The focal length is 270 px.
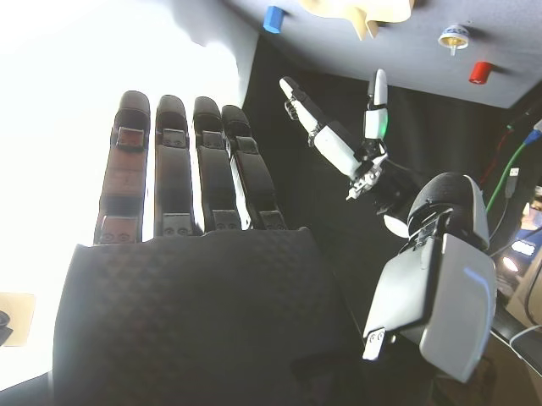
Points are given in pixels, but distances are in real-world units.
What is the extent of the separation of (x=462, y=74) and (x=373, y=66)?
0.187 metres

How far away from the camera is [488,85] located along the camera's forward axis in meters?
0.537

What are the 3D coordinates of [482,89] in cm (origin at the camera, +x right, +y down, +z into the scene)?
(45.9, -28.2, 56.2)

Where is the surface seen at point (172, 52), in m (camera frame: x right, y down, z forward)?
(-0.183, -0.302, 0.479)

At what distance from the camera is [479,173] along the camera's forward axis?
27.04 inches

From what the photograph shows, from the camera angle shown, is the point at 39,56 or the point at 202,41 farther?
the point at 202,41

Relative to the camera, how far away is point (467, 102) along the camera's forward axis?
0.664 metres

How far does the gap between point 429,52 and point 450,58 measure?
0.040 meters

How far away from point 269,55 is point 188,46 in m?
0.240

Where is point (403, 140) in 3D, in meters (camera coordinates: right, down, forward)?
(0.366, -0.216, 0.744)

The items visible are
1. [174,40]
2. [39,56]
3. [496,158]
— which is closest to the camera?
[39,56]

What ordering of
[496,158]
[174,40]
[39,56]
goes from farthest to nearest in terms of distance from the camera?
1. [496,158]
2. [174,40]
3. [39,56]

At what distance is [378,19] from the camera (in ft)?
1.323

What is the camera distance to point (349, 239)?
80.8cm

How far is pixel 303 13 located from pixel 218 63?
0.646ft

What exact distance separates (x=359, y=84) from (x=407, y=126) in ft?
0.582

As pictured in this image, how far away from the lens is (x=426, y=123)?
71.3 centimetres

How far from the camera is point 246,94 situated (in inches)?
25.65

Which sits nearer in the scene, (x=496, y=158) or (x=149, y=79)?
(x=149, y=79)

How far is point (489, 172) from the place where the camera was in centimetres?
67.7

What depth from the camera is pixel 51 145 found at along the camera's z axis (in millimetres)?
387

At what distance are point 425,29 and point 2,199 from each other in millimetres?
684

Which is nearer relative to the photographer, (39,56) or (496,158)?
(39,56)
